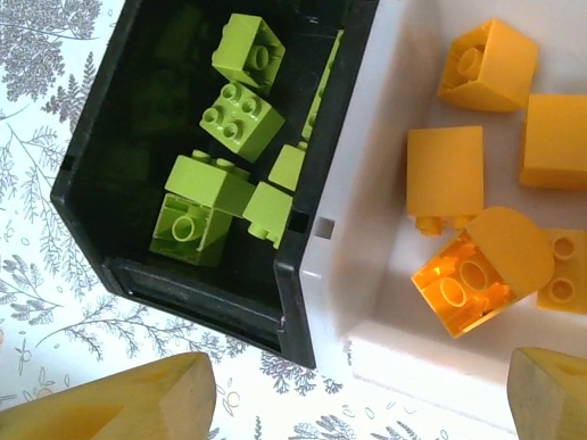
<question>Seen from my wrist camera, is the white container seen at (x=375, y=157) above or below my line, and how far?</question>
<answer>1.9 cm up</answer>
<question>Guess how far the black container seen at (x=182, y=282) is from the lens.</question>
<answer>19.9 cm</answer>
<question>distance from camera to the white container seen at (x=375, y=157)?</question>
<answer>16.0 cm</answer>
